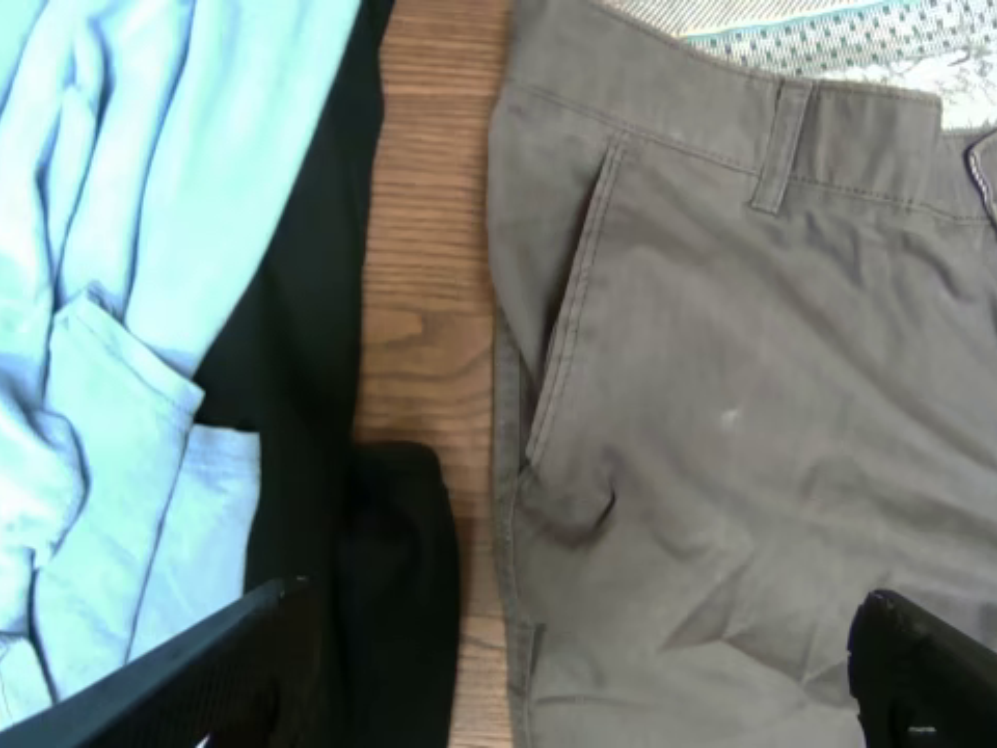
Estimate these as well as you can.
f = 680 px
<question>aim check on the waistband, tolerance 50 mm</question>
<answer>no</answer>
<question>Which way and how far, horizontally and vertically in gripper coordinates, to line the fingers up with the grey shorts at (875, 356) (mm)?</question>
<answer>119 mm to the right, 44 mm down</answer>
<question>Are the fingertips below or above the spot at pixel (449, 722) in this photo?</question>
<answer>above</answer>
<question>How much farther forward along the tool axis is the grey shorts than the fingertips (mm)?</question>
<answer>185 mm</answer>
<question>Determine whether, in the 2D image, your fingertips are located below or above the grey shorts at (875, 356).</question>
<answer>below</answer>
